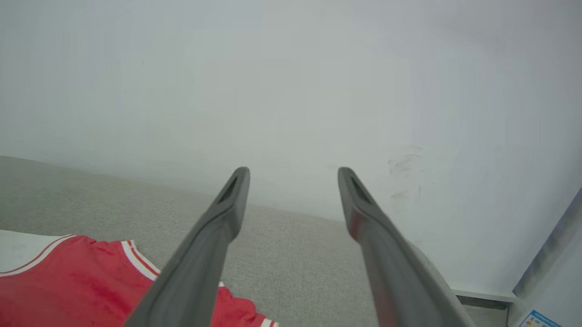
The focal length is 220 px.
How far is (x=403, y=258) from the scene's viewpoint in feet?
0.207

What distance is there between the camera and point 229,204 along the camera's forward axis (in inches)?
3.38

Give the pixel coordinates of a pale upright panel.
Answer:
[552,268]

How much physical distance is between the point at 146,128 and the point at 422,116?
765 mm

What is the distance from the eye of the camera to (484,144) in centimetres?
58.5

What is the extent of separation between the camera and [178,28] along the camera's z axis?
0.551m

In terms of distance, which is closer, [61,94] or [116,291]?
[116,291]

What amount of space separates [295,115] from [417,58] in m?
0.329

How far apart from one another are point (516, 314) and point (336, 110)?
0.918m

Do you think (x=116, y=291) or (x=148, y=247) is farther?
(x=148, y=247)

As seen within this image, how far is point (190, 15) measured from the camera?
21.28 inches

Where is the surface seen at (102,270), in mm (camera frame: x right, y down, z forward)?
(-230, 134, 262)

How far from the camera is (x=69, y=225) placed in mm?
323

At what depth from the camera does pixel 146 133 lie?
2.099ft

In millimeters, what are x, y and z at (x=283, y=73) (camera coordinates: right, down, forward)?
(-14, -225, 566)

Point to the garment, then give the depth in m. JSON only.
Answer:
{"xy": [68, 277], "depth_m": 0.247}

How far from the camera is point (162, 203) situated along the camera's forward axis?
42.8 cm

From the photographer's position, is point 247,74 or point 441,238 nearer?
point 247,74

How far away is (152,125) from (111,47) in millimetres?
227
